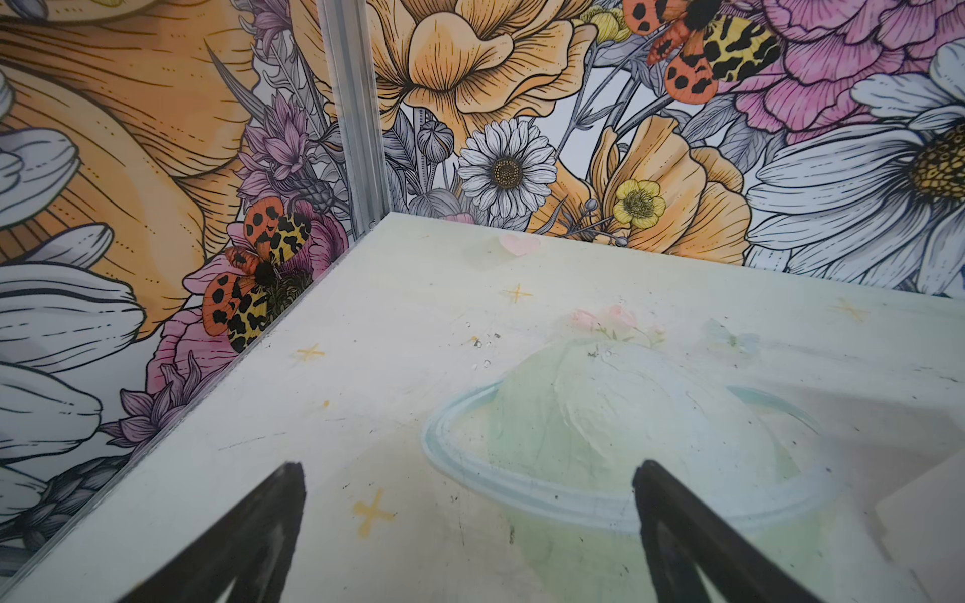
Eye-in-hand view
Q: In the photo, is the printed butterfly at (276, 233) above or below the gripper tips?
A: above
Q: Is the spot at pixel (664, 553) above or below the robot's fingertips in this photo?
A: below
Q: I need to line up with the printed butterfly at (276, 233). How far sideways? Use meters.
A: left by 0.200 m
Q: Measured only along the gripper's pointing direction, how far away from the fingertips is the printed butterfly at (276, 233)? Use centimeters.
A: 27.4 cm
